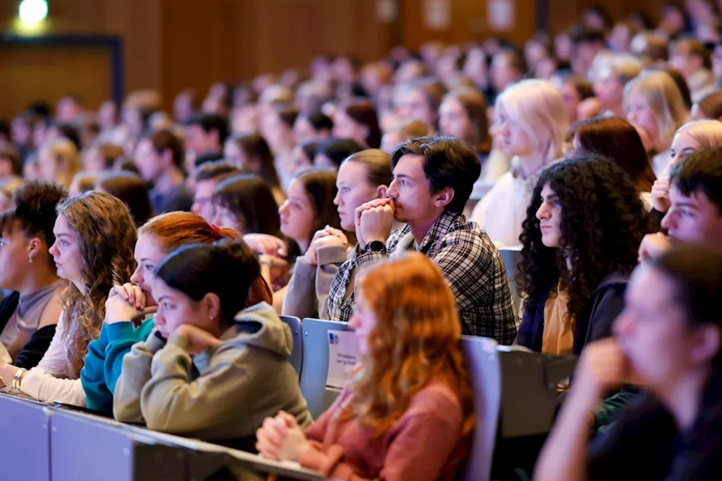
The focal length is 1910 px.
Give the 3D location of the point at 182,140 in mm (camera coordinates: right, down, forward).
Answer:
(-1404, -791, 15067)

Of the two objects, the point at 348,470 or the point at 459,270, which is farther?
the point at 459,270

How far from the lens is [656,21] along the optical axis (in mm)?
24124

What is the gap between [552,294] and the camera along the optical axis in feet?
18.5

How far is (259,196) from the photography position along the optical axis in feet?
25.8

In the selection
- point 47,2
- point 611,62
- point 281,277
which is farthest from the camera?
point 47,2

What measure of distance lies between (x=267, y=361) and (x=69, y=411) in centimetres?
63

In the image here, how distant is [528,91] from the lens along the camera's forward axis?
8253mm

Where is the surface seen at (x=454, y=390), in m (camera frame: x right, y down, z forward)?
(0.21, 0.34, 4.34)

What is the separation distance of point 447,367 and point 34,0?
17.6m

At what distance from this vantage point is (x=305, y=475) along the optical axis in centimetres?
421

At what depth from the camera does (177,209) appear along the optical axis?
9845 millimetres

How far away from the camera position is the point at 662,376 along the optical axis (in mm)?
3419

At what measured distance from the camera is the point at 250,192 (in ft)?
25.7

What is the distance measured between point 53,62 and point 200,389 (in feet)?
59.0

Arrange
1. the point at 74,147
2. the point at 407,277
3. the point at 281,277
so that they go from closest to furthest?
1. the point at 407,277
2. the point at 281,277
3. the point at 74,147

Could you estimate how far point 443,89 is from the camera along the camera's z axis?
13.4 meters

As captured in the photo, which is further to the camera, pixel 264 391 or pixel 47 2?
pixel 47 2

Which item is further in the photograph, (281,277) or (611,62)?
(611,62)

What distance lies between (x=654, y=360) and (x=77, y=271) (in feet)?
10.6

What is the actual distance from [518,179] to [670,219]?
11.7ft

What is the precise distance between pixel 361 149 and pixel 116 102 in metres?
13.6

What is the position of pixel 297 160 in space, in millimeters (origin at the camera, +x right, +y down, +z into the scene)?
(-324, -406, 9752)
